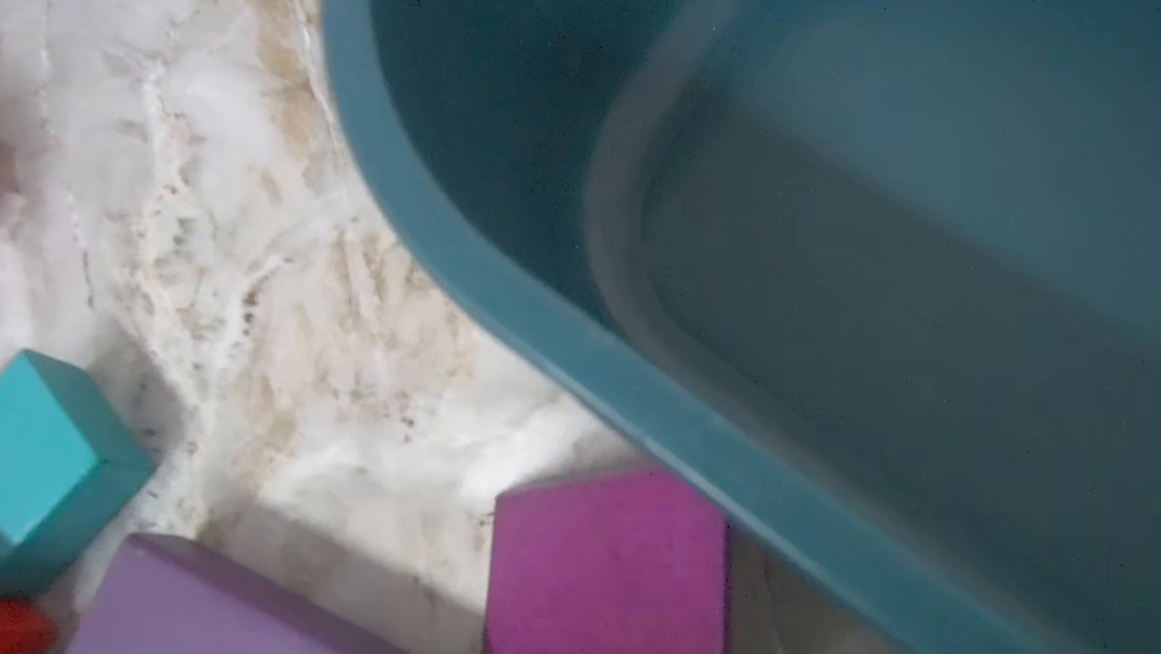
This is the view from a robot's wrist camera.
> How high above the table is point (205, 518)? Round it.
0 cm
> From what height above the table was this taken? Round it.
12 cm
